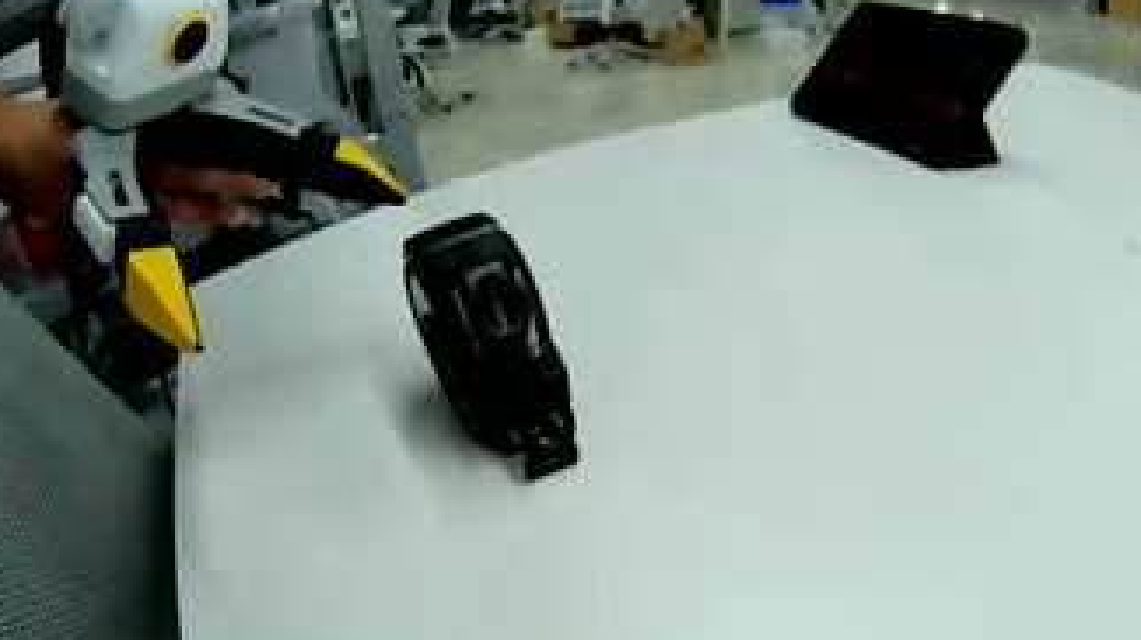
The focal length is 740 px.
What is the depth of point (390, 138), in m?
1.04
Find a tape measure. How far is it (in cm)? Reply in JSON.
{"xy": [491, 330], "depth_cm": 28.8}
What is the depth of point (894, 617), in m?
0.22
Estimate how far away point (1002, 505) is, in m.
0.26
